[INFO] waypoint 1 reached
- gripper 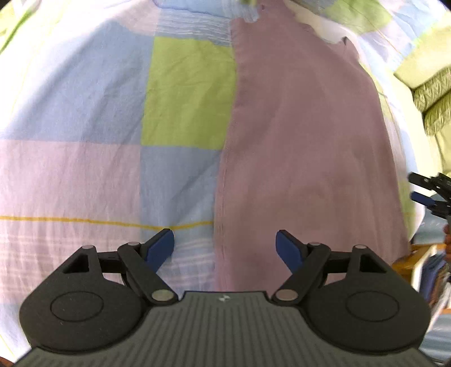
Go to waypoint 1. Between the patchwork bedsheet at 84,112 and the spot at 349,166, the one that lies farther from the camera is the spot at 349,166.
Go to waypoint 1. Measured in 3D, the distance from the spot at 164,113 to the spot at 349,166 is 8.2 in.
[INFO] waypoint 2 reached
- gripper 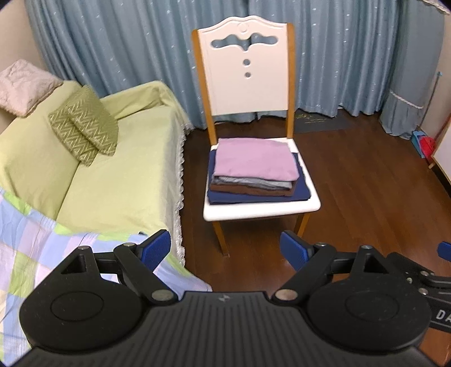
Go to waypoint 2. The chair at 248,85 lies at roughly 30.1 in from the camera.
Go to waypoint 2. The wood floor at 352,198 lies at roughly 45.3 in from the camera.
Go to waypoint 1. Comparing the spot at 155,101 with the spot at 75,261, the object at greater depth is the spot at 155,101.
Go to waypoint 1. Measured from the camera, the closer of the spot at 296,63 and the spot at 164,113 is the spot at 164,113.
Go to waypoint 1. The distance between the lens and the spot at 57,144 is 5.0 in.
